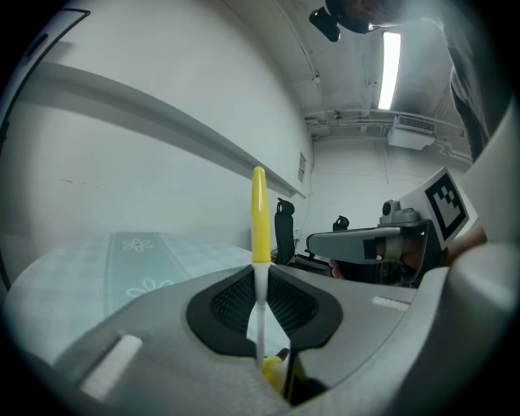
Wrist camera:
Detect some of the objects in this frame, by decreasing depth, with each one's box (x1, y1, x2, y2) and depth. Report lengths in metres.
1. black office chair: [333, 215, 349, 232], 1.727 m
2. black office chair: [275, 198, 331, 275], 1.230 m

